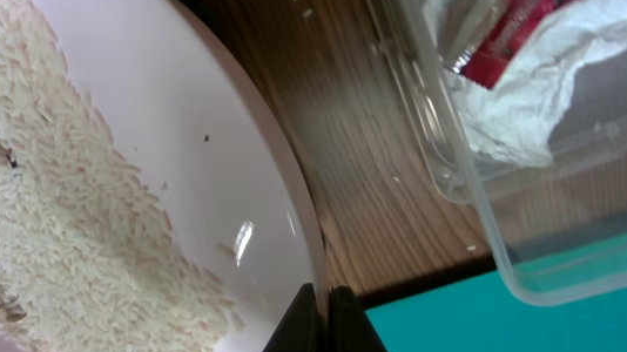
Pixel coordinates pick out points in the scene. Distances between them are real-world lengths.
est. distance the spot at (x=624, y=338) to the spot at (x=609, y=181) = 154 millimetres
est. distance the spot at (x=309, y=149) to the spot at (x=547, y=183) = 161 millimetres
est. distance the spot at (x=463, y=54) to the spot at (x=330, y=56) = 80 millimetres
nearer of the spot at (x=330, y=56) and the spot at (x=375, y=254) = The spot at (x=330, y=56)
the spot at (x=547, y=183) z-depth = 248 millimetres
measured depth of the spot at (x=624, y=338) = 309 millimetres
